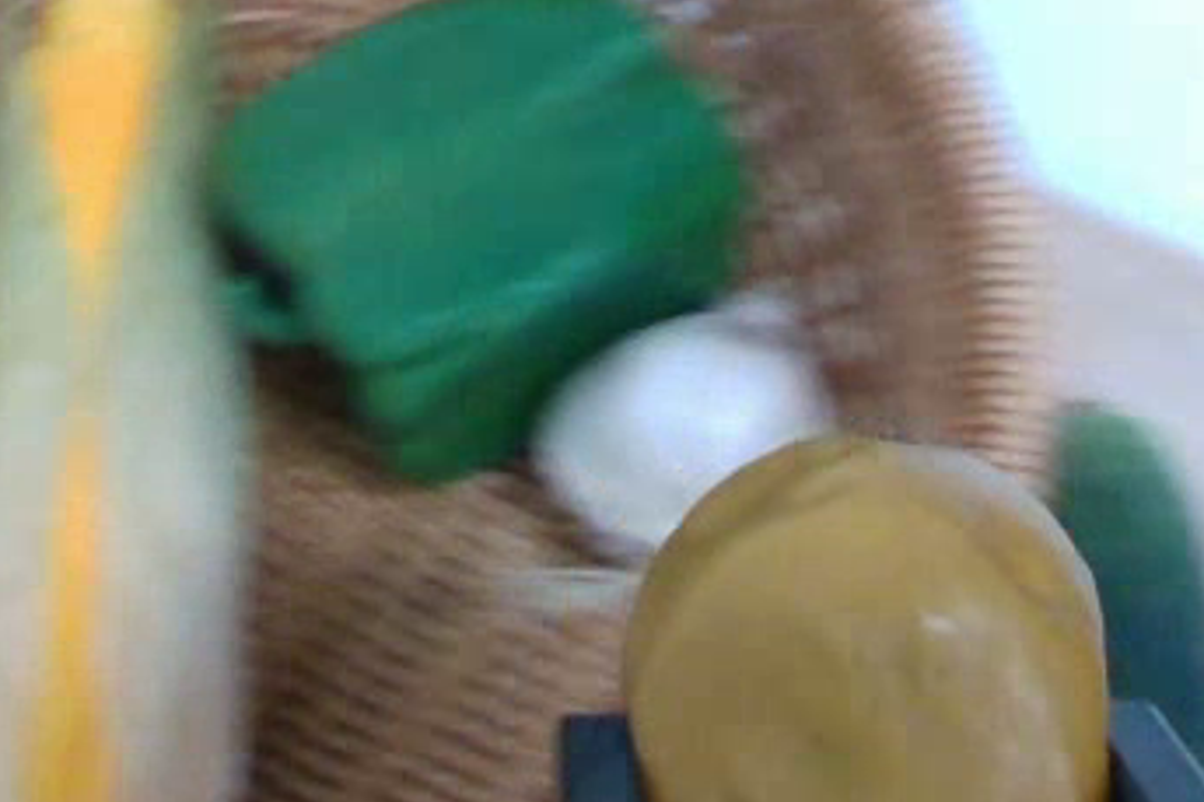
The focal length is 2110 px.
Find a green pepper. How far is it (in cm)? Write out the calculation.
Location: (488, 190)
Edges: (302, 341), (667, 51)
Span in the image = sqrt((667 - 302)**2 + (341 - 51)**2) = 466 px
Real span ~ 7.7 cm
Distance from the camera = focal length * real span / span in the image = 2110 * 7.7 / 466 = 34.9 cm
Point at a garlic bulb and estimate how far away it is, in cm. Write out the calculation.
Location: (698, 393)
Edges: (560, 502), (800, 333)
Span in the image = sqrt((800 - 560)**2 + (502 - 333)**2) = 294 px
Real span ~ 5.1 cm
Distance from the camera = focal length * real span / span in the image = 2110 * 5.1 / 294 = 36.6 cm
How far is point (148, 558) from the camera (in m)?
0.33
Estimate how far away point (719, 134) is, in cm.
35.0
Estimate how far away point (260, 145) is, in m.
0.35
